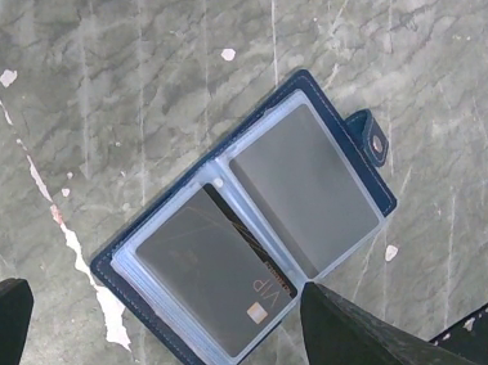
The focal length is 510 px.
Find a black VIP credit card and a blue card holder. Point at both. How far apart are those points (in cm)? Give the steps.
Black VIP credit card: at (206, 257), depth ≈ 26.9 cm
Blue card holder: at (286, 195), depth ≈ 27.7 cm
Offset across the image ≈ 5.5 cm
Depth offset = 27.7 - 26.9 = 0.8 cm
Straight-line distance = √(offset across the image² + depth offset²) = √(5.5² + 0.8²) = 5.6 cm
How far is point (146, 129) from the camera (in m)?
0.260
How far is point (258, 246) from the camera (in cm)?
27.7
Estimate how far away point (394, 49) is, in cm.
29.5
